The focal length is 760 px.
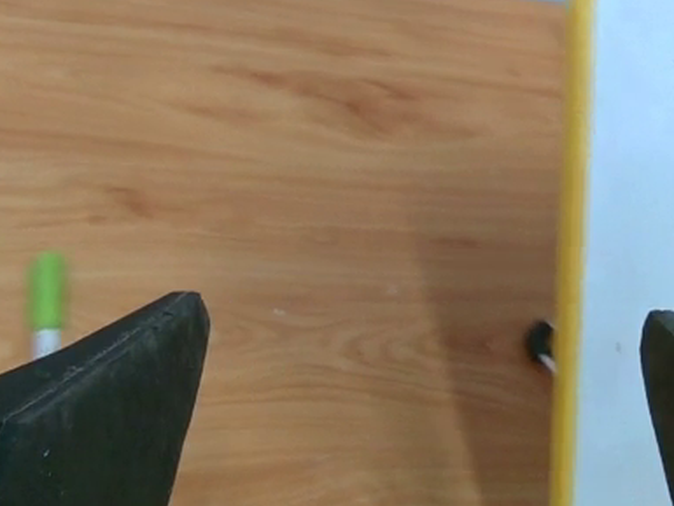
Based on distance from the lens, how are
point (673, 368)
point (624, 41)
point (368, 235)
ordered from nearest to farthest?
point (673, 368) → point (624, 41) → point (368, 235)

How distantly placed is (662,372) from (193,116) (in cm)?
36.6

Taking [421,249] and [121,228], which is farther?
[421,249]

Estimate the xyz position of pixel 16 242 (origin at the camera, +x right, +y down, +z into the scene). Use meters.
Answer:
(-0.151, -0.005, 0.378)

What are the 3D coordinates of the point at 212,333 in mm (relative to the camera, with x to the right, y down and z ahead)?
(-58, 38, 372)

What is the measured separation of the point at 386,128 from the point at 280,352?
0.178m

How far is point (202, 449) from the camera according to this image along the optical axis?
339 millimetres

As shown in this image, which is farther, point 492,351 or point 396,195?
point 396,195

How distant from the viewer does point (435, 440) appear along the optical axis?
0.364 meters

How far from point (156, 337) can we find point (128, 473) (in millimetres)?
22

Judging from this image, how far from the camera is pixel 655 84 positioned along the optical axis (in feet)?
0.699

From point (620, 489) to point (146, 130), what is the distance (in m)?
0.312

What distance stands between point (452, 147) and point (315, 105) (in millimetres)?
92

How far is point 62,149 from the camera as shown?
0.416 m

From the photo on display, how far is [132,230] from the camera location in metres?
0.396

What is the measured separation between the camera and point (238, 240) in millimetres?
407

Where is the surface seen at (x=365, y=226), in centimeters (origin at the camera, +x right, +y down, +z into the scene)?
(1.7, -1.5, 43.3)

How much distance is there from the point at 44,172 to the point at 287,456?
194 millimetres

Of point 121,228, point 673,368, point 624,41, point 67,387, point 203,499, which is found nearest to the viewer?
point 67,387

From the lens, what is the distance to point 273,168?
443 millimetres

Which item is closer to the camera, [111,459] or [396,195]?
[111,459]

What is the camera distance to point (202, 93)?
464 mm

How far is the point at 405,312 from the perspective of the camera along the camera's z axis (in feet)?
1.324
